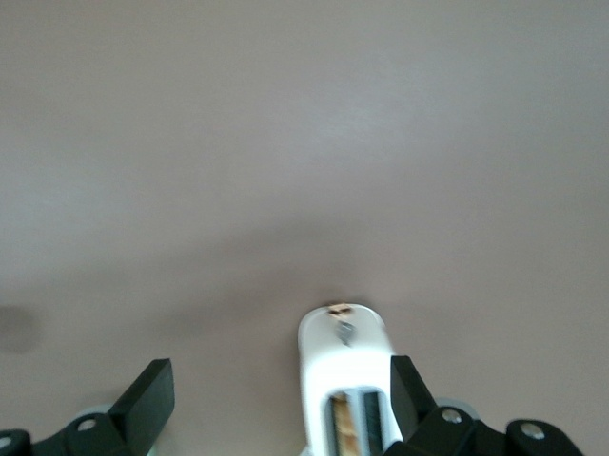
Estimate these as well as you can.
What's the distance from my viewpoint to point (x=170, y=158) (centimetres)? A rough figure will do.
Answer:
59 centimetres
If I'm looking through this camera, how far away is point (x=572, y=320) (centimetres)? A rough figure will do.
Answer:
62 centimetres
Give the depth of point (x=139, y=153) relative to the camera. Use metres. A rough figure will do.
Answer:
0.59 metres
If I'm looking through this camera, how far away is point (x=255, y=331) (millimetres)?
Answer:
637 millimetres
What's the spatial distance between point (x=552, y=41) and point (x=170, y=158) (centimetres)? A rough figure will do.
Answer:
61 centimetres
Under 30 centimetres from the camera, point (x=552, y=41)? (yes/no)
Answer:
no
